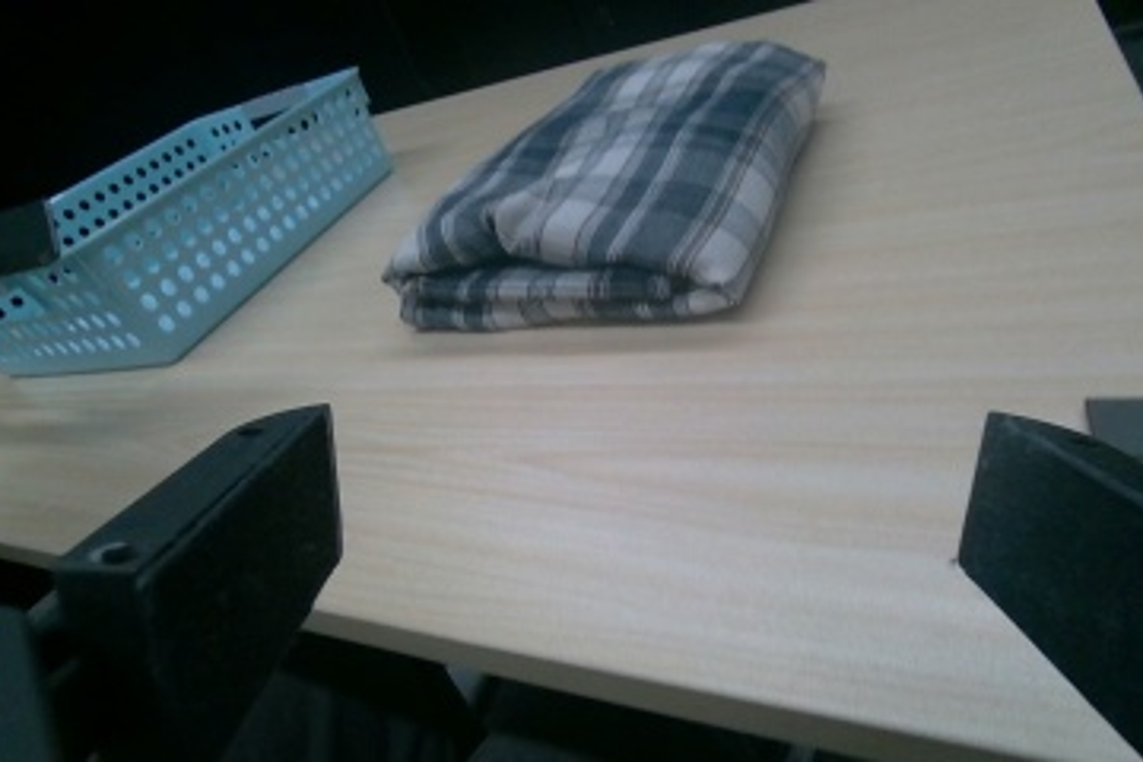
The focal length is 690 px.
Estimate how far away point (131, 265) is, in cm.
39.1
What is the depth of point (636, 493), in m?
0.208
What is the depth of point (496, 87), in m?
0.729
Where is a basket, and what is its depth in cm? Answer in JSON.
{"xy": [192, 220], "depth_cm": 42.4}
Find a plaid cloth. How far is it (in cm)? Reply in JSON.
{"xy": [608, 227], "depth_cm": 26.8}
